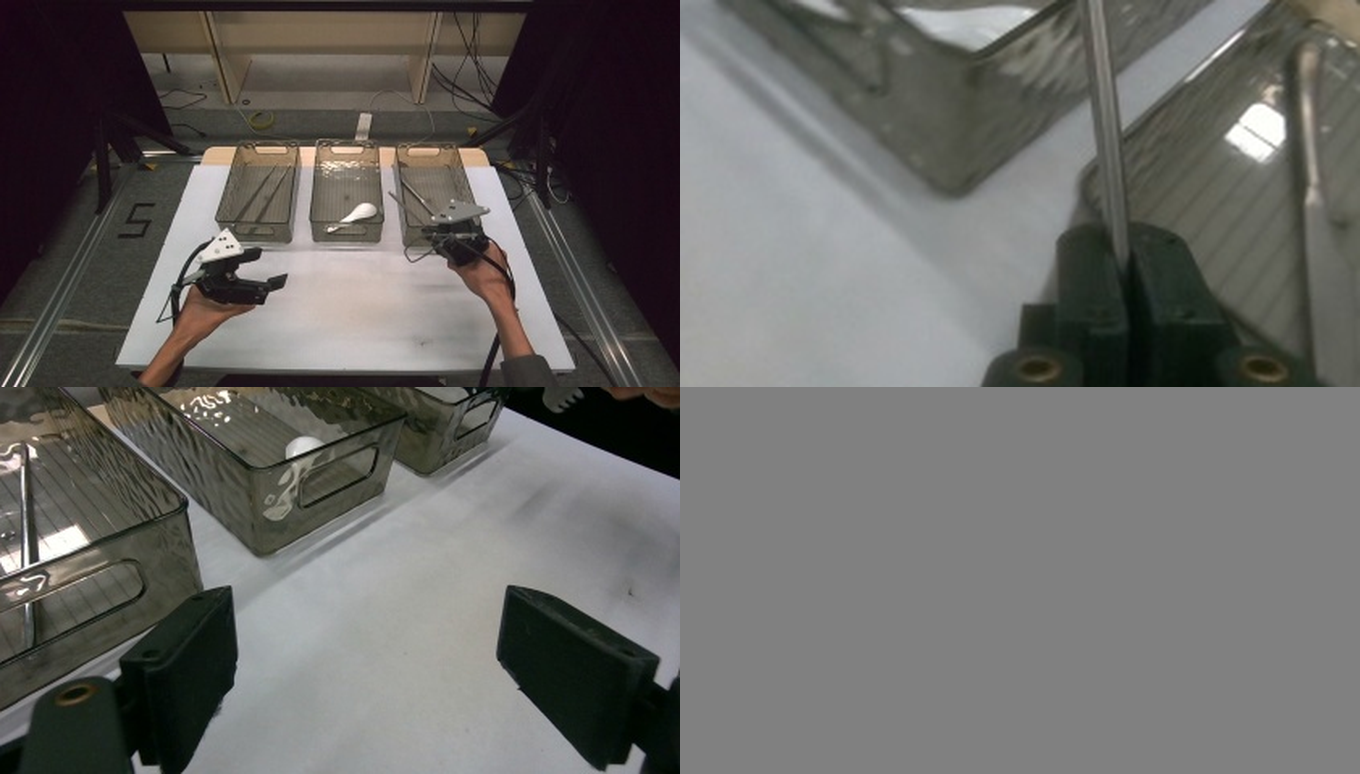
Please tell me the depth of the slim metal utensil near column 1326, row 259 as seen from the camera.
around 9.6 inches
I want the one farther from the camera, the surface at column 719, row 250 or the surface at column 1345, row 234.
the surface at column 1345, row 234
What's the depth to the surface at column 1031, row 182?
around 9.7 inches
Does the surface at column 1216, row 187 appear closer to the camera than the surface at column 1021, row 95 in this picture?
no
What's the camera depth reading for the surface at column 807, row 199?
around 9.0 inches
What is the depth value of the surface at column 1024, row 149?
around 10.0 inches
